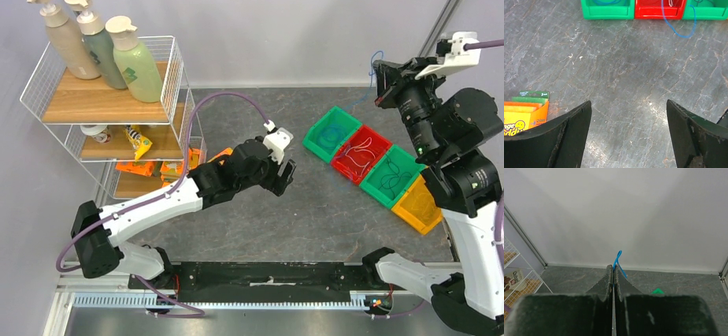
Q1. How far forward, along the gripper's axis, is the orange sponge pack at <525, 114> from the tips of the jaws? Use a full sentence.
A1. The gripper's remaining advance to be level with the orange sponge pack at <525, 114> is 5.8 centimeters.

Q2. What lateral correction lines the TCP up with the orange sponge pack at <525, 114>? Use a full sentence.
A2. The side offset from the fingertips to the orange sponge pack at <525, 114> works out to 19.1 centimeters to the left.

